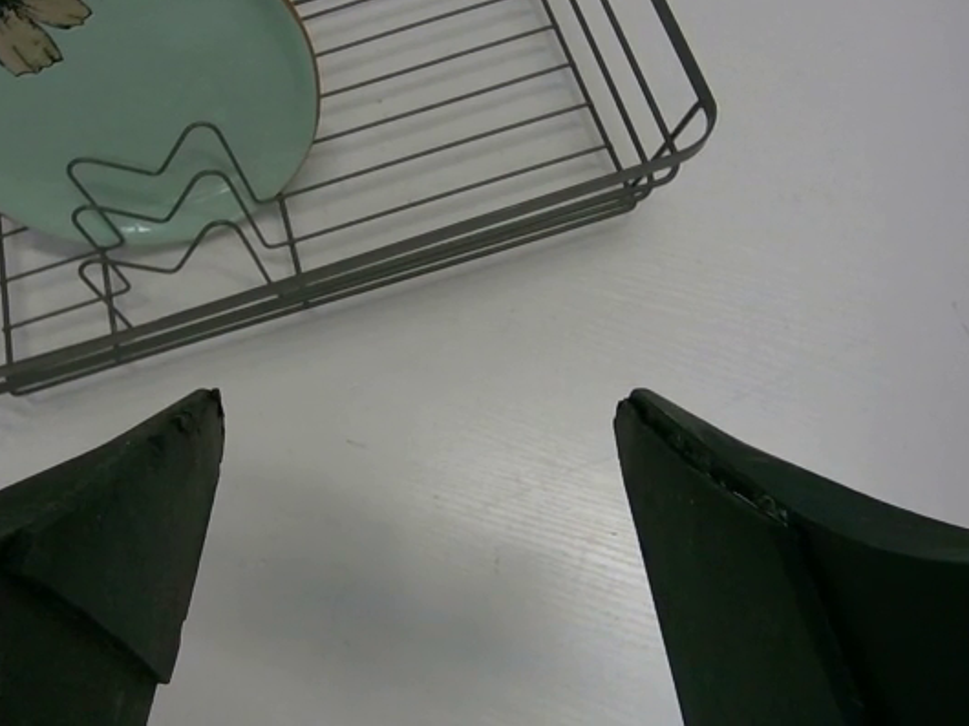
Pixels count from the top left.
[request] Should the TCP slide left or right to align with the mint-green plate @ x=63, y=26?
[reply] left
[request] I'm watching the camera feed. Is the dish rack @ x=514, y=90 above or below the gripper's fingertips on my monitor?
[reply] above
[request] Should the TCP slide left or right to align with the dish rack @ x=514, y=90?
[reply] right
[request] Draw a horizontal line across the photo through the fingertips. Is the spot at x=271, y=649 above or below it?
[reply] below
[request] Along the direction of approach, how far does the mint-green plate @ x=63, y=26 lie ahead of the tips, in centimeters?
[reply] 22.8 cm
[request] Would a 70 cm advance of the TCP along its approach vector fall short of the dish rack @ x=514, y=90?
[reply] no
